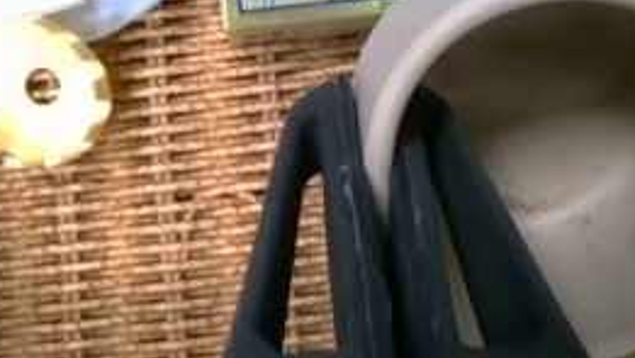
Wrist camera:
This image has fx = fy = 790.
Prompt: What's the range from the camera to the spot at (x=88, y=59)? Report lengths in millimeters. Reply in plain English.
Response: The z-distance from the camera to the spot at (x=88, y=59) is 199 mm.

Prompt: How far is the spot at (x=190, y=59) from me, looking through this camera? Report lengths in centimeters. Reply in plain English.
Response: Seen from the camera, the spot at (x=190, y=59) lies at a depth of 21.6 cm.

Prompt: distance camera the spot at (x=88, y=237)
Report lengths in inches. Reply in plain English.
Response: The spot at (x=88, y=237) has a depth from the camera of 8.4 in.

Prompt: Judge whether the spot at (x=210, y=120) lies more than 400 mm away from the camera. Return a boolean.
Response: False

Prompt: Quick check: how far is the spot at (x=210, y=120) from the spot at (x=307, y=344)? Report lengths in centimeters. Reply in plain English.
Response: The 3D distance between the spot at (x=210, y=120) and the spot at (x=307, y=344) comes to 6.6 cm.

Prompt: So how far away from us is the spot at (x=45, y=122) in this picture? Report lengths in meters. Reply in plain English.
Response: The spot at (x=45, y=122) has a depth from the camera of 0.204 m.

